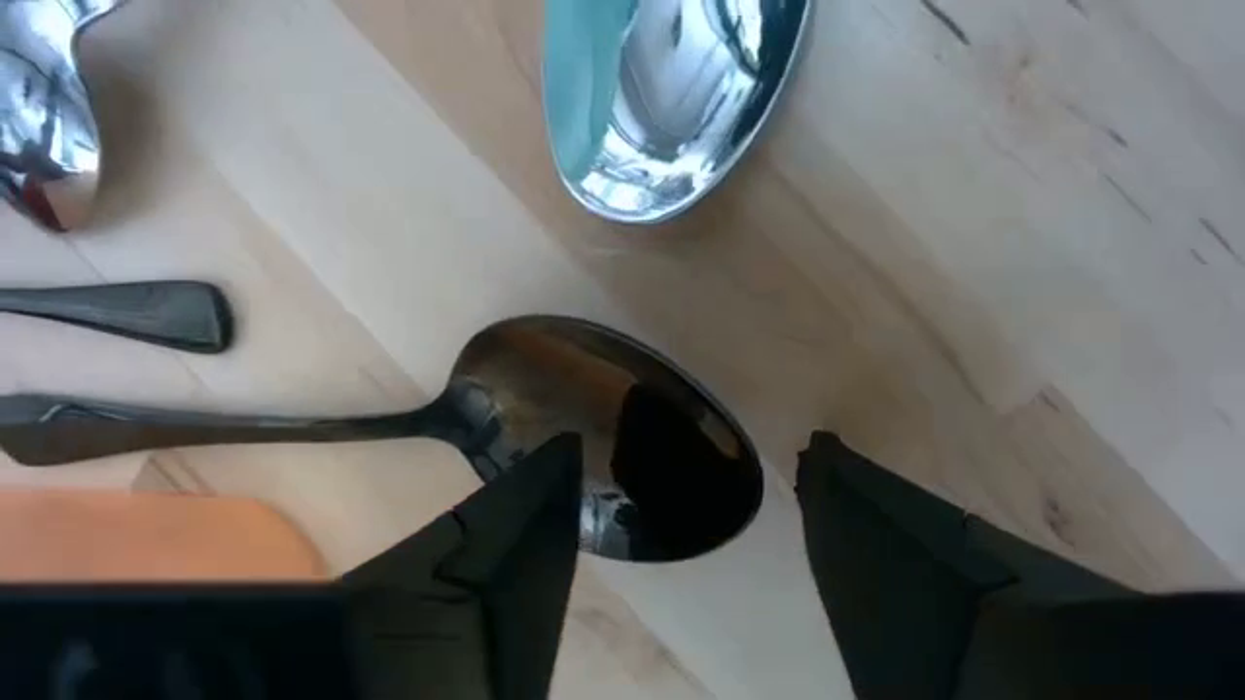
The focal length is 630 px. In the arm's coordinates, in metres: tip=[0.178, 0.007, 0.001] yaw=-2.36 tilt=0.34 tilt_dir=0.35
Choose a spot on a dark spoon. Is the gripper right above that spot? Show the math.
Dark spoon: at (623, 457)
Where the gripper would land: (691, 461)
Offset right in the picture ≈ -0.009 m
Offset up in the picture ≈ 0.002 m
Picture right, in the arm's axes = (cos(yaw), sin(yaw)) = (cos(-2.36), sin(-2.36)) = (-0.710, -0.704)
Picture up, in the arm's axes = (-sin(yaw), cos(yaw)) = (0.704, -0.710)
Move = offset right × picture right + offset up × picture up = -0.009 × (-0.710, -0.704) + 0.002 × (0.704, -0.710) = (0.008, 0.005) m
Target = tip + move = (0.178, 0.007) + (0.008, 0.005) = (0.186, 0.012) m
Distance to move = √(0.008² + 0.005²) = 0.009 m
Lined up (within 0.02 m)? 0.009 < 0.02, so yes
